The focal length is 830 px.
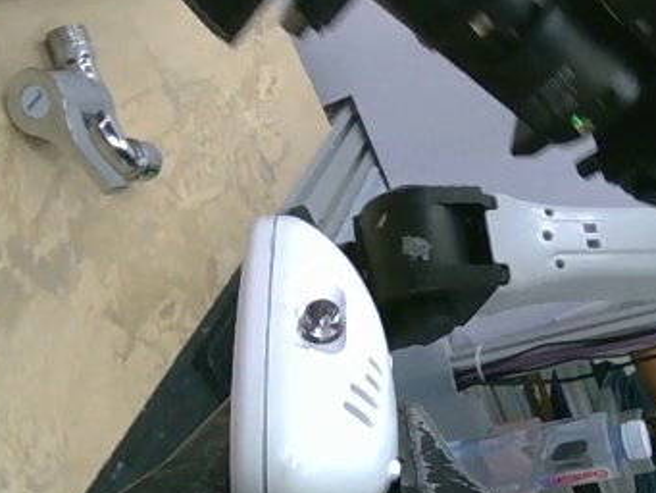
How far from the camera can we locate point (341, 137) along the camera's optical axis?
74.5 cm

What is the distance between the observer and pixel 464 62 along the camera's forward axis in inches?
11.94

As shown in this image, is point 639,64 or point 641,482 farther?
point 641,482

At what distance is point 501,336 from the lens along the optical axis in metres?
0.857

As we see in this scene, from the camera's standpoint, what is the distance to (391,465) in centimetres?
9.6

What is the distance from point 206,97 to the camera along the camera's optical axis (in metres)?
0.546

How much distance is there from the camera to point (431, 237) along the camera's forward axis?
1.527ft

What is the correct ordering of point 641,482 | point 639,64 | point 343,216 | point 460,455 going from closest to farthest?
point 639,64 < point 343,216 < point 460,455 < point 641,482

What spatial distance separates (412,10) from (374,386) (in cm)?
21.8

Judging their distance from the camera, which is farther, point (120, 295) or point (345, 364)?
point (120, 295)

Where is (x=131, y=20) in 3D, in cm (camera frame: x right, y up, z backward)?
(-11.3, 13.1, -49.2)

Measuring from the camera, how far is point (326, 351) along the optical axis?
97mm

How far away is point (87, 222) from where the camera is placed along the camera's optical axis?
0.406m

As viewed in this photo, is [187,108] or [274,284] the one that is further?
[187,108]

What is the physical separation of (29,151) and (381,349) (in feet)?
1.055

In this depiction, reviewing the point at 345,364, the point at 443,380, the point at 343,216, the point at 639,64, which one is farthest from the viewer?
the point at 443,380

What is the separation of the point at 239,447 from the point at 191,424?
0.357m

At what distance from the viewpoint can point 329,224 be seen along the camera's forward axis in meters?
0.673

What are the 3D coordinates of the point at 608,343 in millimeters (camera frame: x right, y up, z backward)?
(279, -96, -800)

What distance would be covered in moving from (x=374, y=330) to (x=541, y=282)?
393mm

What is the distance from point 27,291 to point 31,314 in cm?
1.0

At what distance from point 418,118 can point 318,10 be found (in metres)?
0.506

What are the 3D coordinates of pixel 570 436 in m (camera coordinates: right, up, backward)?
(0.210, -0.164, -0.697)
